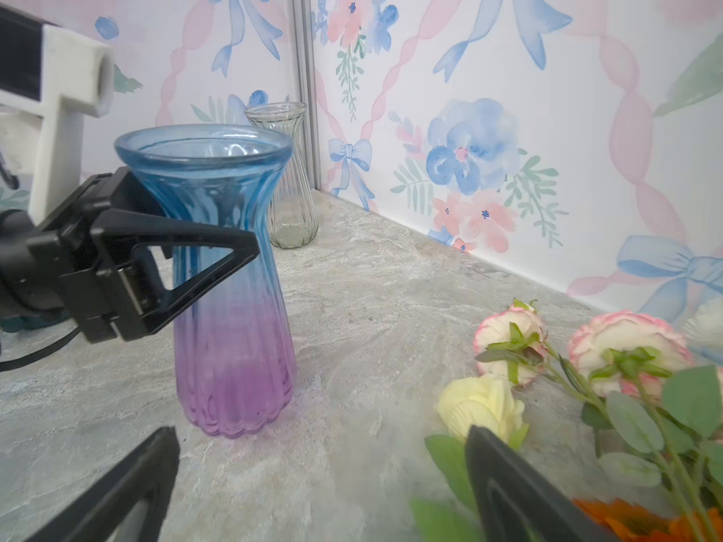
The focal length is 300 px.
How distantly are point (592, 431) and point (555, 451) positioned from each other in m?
0.046

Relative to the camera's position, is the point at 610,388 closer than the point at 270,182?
No

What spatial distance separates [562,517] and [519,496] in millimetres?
12

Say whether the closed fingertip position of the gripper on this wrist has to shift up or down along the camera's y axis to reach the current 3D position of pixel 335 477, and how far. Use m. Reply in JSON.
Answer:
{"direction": "down", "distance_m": 0.117}

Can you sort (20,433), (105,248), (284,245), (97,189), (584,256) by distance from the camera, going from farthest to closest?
(284,245) → (584,256) → (20,433) → (97,189) → (105,248)

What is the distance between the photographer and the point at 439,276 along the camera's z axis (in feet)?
1.603

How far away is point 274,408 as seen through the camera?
0.266 meters

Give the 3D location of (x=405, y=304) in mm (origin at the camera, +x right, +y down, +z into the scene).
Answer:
(57, 44, 437)

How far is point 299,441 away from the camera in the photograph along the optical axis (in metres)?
0.282

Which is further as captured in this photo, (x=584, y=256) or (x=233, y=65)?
(x=233, y=65)

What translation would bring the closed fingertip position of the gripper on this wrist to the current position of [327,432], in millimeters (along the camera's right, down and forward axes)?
(-20, 95, 197)

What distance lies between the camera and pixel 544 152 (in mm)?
443

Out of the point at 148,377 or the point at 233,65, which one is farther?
the point at 233,65

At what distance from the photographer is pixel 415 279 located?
48.2 centimetres

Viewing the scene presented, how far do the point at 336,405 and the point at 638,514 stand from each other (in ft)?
0.735

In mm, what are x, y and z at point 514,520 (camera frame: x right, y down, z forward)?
(38, 59, 82)

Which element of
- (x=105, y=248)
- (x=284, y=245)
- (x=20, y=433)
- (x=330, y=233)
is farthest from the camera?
(x=330, y=233)

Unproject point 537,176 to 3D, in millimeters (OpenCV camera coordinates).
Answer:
(239, -122, 458)

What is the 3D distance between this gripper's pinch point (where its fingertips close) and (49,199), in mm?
174

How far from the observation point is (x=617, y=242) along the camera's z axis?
426mm

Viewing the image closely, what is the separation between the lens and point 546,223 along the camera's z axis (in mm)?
472

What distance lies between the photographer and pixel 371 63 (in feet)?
1.869

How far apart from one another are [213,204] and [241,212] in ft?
0.059

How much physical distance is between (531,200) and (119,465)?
20.66 inches

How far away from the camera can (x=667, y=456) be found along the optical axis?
232 millimetres

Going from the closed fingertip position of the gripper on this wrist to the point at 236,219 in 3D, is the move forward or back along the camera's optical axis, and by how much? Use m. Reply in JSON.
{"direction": "forward", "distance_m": 0.091}

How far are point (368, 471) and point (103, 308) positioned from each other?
0.236 metres
